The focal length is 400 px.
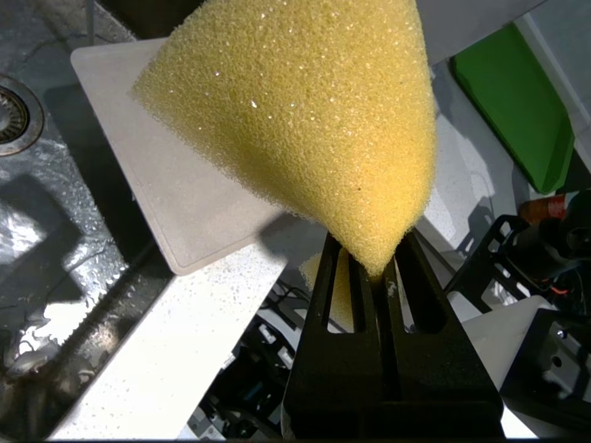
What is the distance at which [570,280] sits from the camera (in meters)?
0.657

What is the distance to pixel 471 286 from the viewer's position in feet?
1.948

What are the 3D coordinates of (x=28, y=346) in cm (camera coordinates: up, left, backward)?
(-15.9, 33.7, -53.6)

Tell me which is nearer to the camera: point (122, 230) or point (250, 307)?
point (250, 307)

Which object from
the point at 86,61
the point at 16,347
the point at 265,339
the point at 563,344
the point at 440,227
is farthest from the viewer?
the point at 265,339

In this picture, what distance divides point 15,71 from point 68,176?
155 millimetres

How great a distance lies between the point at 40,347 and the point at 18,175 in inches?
9.01

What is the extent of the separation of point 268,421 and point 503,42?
1.078 meters

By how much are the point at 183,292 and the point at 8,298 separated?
26.5 centimetres

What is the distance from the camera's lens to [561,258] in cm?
56.1

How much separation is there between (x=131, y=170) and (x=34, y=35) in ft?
1.101

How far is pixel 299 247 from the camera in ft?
1.713

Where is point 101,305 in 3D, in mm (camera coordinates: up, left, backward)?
(-118, 269, -584)

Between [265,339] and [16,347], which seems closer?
[16,347]

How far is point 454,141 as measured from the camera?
0.739 m

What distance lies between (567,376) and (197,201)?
0.385 m

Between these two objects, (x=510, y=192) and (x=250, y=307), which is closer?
(x=250, y=307)

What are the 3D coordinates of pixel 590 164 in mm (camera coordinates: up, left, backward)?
(148, -762, -960)

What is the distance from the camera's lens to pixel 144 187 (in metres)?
0.433

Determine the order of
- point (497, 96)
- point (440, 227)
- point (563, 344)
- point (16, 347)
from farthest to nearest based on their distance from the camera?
point (497, 96) → point (440, 227) → point (16, 347) → point (563, 344)

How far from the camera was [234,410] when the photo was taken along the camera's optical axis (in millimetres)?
1056

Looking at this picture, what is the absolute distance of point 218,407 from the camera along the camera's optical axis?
105.5 centimetres

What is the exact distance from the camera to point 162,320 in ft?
1.373
